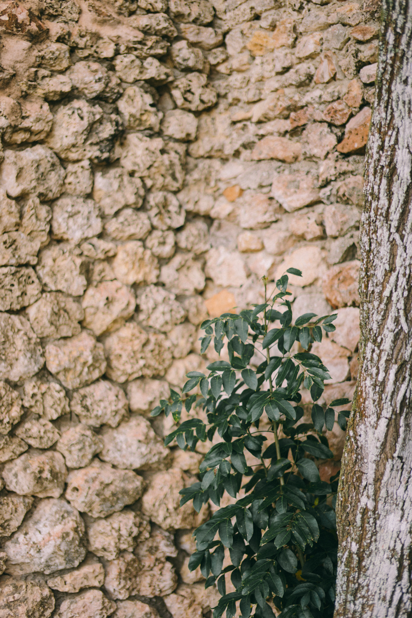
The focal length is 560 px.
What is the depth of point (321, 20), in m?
1.672
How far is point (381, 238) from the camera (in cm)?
119.9
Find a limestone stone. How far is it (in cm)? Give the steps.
Position in the image: (48, 538)
Endpoints: (10, 569), (80, 515)
Span in the image = sqrt((80 - 10)**2 + (569 - 515)**2) = 88 px
Real span ~ 24.0 cm
Depth = focal length * real span / span in the image = 560 * 24.0 / 88 = 152.7 cm
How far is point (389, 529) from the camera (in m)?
1.214
